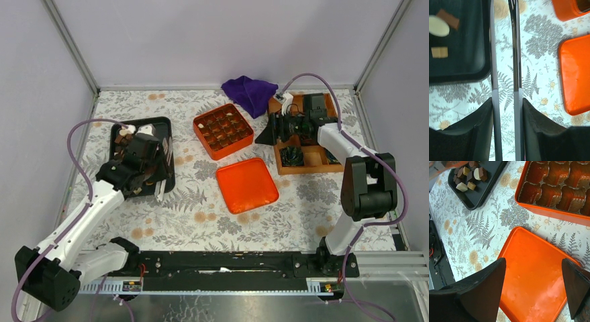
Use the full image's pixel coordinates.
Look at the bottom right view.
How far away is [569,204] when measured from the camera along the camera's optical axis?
0.262 meters

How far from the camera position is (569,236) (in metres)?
0.261

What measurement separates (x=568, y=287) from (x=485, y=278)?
0.067m

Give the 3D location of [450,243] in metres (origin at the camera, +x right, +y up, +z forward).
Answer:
(-0.202, -0.008, 0.548)

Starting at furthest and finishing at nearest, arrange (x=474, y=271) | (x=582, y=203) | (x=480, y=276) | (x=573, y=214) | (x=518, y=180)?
(x=474, y=271)
(x=518, y=180)
(x=582, y=203)
(x=573, y=214)
(x=480, y=276)

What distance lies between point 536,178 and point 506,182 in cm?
12.1

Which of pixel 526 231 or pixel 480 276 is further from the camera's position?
pixel 526 231

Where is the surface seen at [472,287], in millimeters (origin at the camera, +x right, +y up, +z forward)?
(-18, -24, 78)

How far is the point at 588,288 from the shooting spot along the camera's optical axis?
0.069m

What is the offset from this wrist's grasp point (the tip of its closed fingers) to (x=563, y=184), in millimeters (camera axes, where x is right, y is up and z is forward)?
(65, 117, 86)

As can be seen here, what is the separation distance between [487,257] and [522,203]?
0.193 meters

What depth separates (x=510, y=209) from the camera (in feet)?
1.228

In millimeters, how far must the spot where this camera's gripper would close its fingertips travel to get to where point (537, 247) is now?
158

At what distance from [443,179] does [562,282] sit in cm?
64.8

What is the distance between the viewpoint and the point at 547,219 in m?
0.299

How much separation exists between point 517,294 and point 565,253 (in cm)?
14.4

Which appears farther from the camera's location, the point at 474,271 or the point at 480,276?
the point at 474,271

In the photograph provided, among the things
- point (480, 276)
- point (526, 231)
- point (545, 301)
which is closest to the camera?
point (480, 276)

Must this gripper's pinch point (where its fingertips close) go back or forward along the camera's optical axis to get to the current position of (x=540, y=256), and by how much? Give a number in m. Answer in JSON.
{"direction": "forward", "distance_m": 0.147}

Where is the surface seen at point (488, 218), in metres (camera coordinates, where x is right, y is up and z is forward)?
(-0.056, 0.065, 0.428)

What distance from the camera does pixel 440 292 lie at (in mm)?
66

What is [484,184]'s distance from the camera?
0.463m

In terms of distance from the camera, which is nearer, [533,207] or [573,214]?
[573,214]

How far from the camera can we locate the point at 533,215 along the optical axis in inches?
12.80

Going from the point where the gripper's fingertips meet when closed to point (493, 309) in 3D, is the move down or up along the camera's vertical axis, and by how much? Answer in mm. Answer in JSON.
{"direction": "down", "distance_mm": 29}

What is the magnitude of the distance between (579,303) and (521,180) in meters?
0.260

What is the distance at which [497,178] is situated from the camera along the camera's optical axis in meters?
0.425
